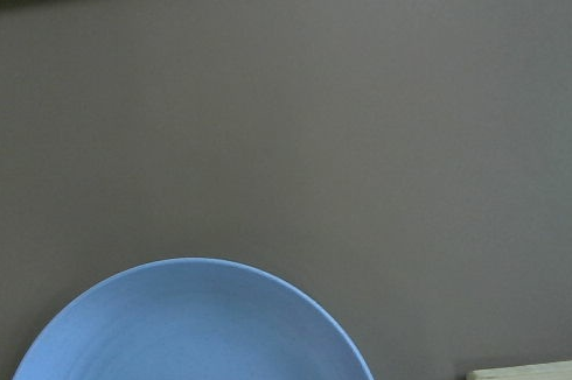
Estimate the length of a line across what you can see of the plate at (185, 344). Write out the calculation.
Physical size ≈ 19.8 cm
Edge pixels: (19, 367), (367, 367)
Size in the image = 367 - 19 = 348 px
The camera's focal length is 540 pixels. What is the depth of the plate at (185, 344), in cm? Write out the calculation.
Depth = focal length * physical size / size in the image = 540 * 19.8 / 348 = 30.7 cm
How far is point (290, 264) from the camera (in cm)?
33.6
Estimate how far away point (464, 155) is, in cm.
33.7
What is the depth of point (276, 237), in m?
0.339
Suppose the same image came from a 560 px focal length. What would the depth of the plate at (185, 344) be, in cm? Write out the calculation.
Depth = focal length * physical size / size in the image = 560 * 19.8 / 348 = 31.9 cm
